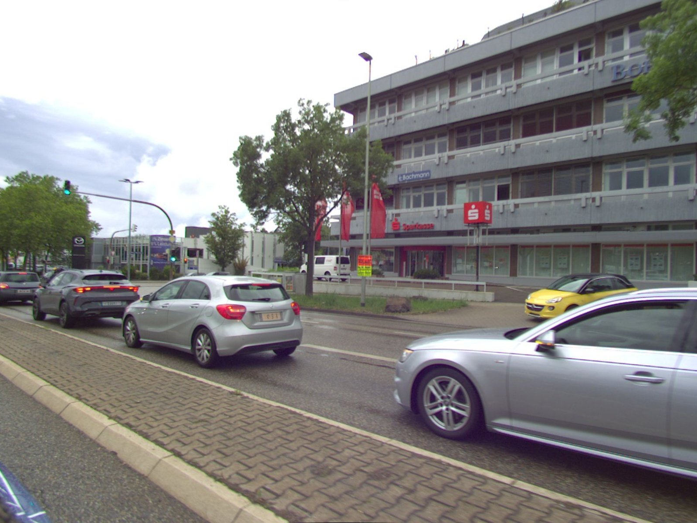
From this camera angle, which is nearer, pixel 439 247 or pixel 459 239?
pixel 459 239

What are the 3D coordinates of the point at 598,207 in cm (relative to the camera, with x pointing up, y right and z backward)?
(304, 1443, -2519)

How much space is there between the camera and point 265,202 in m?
19.8

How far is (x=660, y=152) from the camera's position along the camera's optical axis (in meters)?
24.3

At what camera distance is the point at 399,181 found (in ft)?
114

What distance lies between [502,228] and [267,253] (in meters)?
54.2

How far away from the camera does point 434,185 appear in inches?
1349

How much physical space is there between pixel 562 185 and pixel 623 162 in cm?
369

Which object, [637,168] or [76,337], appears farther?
[637,168]

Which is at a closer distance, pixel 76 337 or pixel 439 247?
pixel 76 337

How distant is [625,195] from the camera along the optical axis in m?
25.4

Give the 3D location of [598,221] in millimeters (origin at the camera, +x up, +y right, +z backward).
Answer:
(2255, 14446, -25183)

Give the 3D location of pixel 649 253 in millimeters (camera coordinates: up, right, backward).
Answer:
(408, 17007, -24662)

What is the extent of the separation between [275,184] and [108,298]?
33.5 feet

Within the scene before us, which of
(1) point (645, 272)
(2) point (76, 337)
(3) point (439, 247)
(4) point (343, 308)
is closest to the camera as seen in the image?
(2) point (76, 337)

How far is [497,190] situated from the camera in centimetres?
3076

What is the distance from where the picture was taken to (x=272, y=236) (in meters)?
78.2

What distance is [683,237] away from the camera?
22.0 metres

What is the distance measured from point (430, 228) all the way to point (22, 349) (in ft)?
92.4

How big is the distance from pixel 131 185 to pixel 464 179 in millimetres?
32363

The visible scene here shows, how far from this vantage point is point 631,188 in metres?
24.0

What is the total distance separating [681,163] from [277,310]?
2615 cm

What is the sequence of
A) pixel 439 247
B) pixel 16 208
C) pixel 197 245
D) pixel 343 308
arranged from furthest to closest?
pixel 197 245
pixel 16 208
pixel 439 247
pixel 343 308
